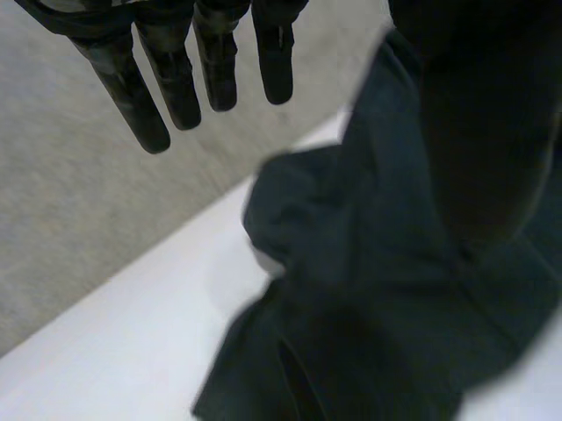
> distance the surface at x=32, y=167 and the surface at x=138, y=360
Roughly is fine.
Approx. 41 cm
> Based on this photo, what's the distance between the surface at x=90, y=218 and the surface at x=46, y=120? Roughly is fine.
Approx. 19 cm
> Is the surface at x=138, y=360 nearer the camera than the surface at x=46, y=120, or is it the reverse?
The surface at x=138, y=360
